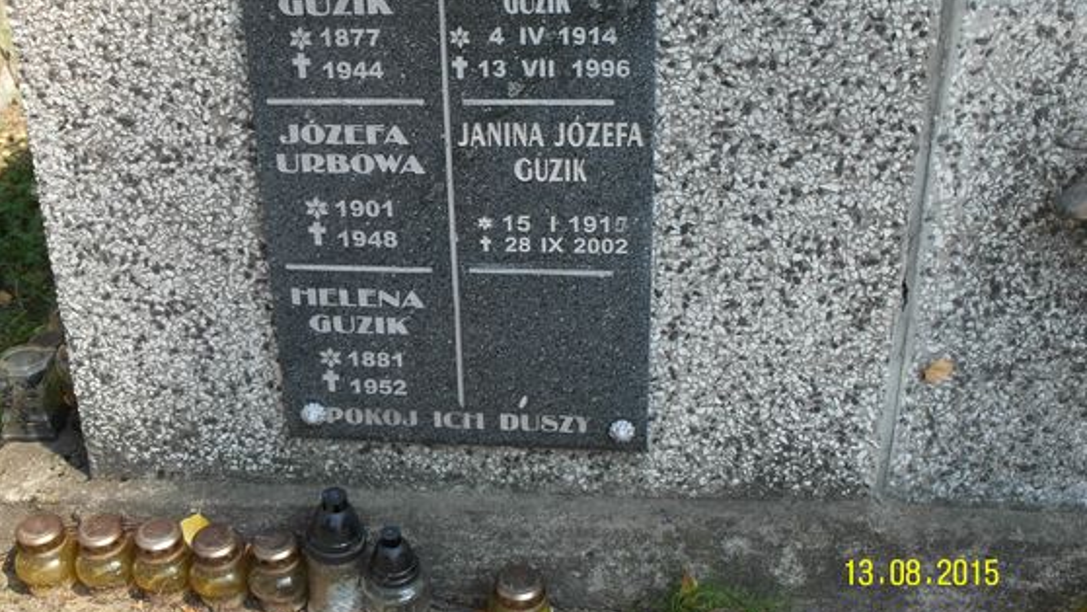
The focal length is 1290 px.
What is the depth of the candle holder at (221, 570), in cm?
151.0
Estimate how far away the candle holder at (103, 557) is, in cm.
152.6
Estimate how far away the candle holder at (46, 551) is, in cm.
152.2
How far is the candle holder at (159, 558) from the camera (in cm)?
152.2
